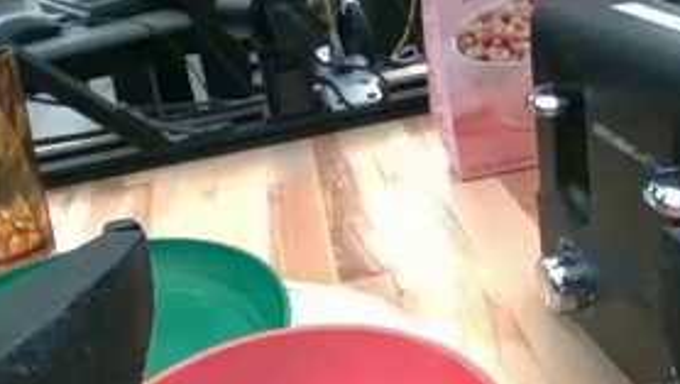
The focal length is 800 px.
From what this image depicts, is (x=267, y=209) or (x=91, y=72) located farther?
(x=91, y=72)

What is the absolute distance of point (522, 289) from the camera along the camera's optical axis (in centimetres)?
46.2

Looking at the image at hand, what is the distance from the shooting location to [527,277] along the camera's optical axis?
0.472 m

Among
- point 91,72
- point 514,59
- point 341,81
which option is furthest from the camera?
point 91,72

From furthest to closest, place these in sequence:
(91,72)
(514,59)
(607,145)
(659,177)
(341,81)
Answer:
(91,72) > (341,81) > (514,59) > (607,145) > (659,177)

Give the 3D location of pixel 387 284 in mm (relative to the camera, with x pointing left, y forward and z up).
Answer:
(-29, 496, -56)

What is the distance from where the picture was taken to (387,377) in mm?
310

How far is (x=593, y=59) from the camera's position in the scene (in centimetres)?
32.3

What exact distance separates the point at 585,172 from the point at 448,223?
0.202 metres

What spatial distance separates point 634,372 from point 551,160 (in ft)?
0.328

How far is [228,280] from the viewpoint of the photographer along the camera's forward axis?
487 mm

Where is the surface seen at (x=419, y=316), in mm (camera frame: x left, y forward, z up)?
(-45, 458, -70)

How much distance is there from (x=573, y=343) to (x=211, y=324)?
0.658 feet

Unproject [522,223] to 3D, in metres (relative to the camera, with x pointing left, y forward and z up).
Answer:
(-0.123, 0.538, -0.021)

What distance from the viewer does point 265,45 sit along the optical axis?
28.75 inches

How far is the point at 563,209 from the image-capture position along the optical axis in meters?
0.376

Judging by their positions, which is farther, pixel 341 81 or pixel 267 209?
pixel 341 81

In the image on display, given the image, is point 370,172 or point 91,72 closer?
point 370,172

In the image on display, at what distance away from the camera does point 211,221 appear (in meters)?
0.631

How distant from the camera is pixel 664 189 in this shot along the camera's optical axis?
0.269m

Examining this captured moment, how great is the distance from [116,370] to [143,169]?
708 millimetres

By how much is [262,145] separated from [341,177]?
0.138 metres

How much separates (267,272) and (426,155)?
26.1 centimetres
